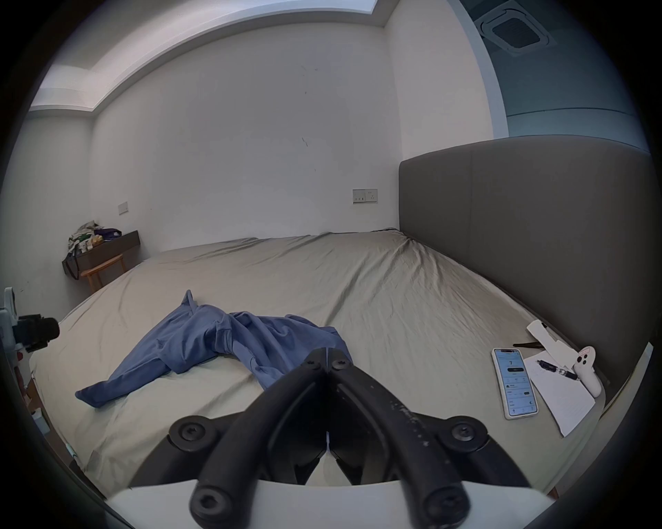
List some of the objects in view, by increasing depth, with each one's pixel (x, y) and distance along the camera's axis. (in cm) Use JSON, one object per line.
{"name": "blue garment", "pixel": [192, 334], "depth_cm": 32.2}
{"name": "white wall socket", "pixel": [361, 196], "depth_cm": 129.6}

